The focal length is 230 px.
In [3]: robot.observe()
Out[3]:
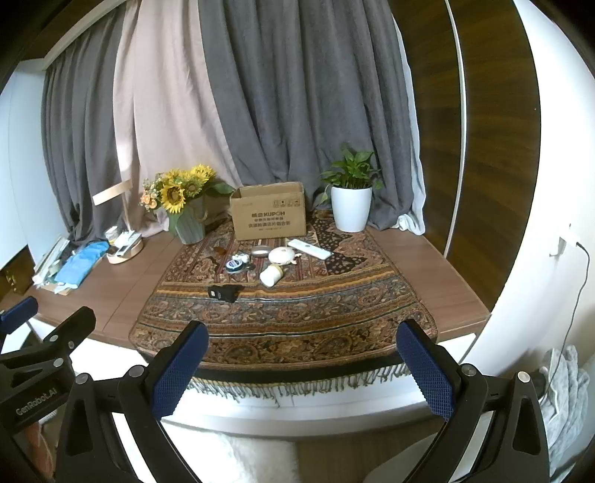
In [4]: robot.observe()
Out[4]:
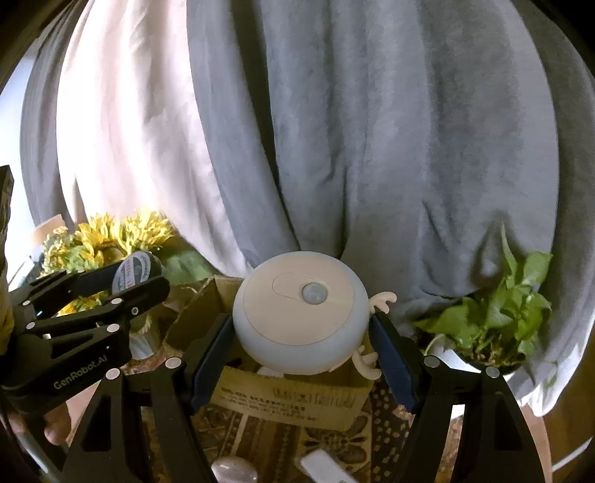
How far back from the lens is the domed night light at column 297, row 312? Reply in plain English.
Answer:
The domed night light at column 297, row 312 is at a depth of 9.2 cm.
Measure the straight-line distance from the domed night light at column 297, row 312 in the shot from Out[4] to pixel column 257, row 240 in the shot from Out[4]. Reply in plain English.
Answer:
The domed night light at column 297, row 312 in the shot from Out[4] and pixel column 257, row 240 in the shot from Out[4] are 25.0 cm apart.
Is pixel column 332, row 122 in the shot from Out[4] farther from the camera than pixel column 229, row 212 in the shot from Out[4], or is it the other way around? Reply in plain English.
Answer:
Of pixel column 332, row 122 in the shot from Out[4] and pixel column 229, row 212 in the shot from Out[4], the more distant from the viewpoint is pixel column 229, row 212 in the shot from Out[4].
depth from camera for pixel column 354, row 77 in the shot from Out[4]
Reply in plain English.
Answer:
The estimated depth of pixel column 354, row 77 in the shot from Out[4] from the camera is 20.9 cm.
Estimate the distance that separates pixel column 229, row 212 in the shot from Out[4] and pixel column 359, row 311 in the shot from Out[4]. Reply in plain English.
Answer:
distance from pixel column 229, row 212 in the shot from Out[4] to pixel column 359, row 311 in the shot from Out[4] is roughly 36.8 cm
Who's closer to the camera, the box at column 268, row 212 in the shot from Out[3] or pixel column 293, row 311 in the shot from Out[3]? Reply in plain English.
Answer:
In the comparison between the box at column 268, row 212 in the shot from Out[3] and pixel column 293, row 311 in the shot from Out[3], the closer to the camera is pixel column 293, row 311 in the shot from Out[3].
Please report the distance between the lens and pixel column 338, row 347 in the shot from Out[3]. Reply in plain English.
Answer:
By my estimate, pixel column 338, row 347 in the shot from Out[3] is 37.4 cm from the camera.
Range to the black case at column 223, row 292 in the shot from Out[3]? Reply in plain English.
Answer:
The black case at column 223, row 292 in the shot from Out[3] lies at roughly 48.9 cm from the camera.
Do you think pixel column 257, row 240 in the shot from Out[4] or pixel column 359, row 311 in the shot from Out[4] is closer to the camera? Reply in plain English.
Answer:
From the camera's viewpoint, the closer of pixel column 257, row 240 in the shot from Out[4] and pixel column 359, row 311 in the shot from Out[4] is pixel column 359, row 311 in the shot from Out[4].
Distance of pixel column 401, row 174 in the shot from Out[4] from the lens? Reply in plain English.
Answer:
By my estimate, pixel column 401, row 174 in the shot from Out[4] is 21.2 cm from the camera.
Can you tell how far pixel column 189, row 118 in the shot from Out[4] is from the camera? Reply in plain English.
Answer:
The distance from the camera to pixel column 189, row 118 in the shot from Out[4] is 31.7 cm.
